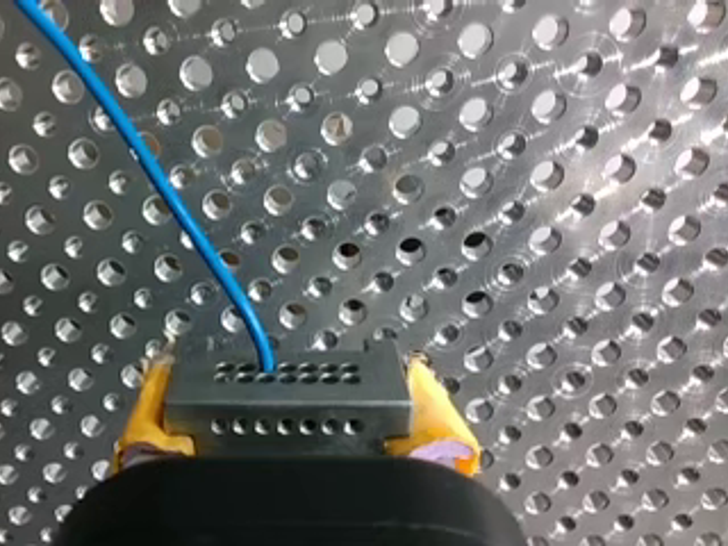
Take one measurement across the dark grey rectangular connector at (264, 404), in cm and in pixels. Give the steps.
Actual span ≈ 4.4 cm
Endpoints: (166, 410), (407, 397)
Apparent span = sqrt((407 - 166)^2 + (410 - 397)^2) = 241 px
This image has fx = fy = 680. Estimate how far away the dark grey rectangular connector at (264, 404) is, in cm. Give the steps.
Depth = focal length * actual span / apparent span = 680 * 4.4 / 241 = 12.4 cm
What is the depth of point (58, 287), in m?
0.237
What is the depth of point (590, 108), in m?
0.196
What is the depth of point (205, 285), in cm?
23.0
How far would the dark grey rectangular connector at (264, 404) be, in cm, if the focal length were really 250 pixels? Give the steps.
Depth = focal length * actual span / apparent span = 250 * 4.4 / 241 = 4.6 cm
